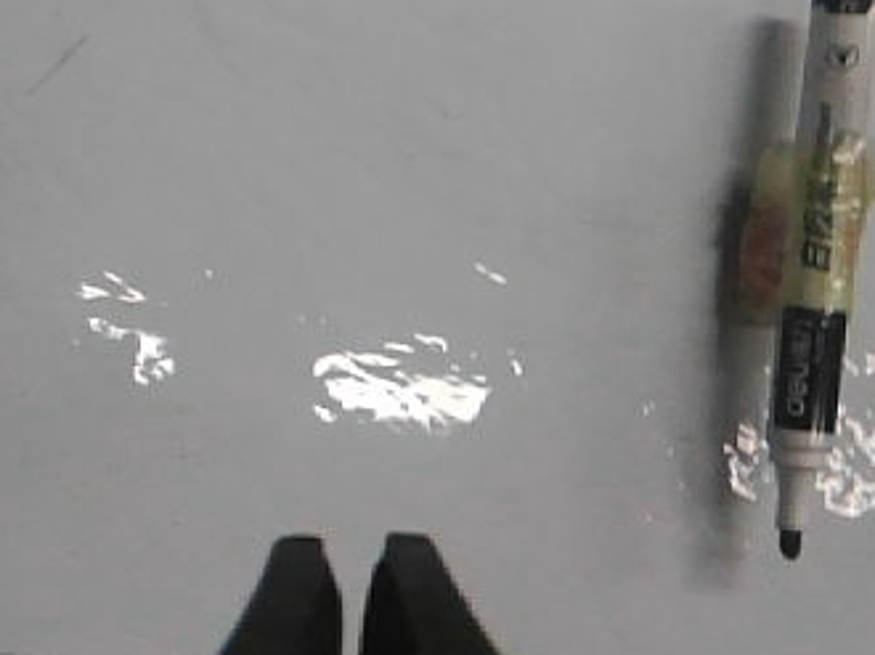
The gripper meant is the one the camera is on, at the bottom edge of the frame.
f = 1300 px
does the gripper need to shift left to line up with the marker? No.
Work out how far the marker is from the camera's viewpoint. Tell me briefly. The camera is separated from the marker by 0.298 meters.
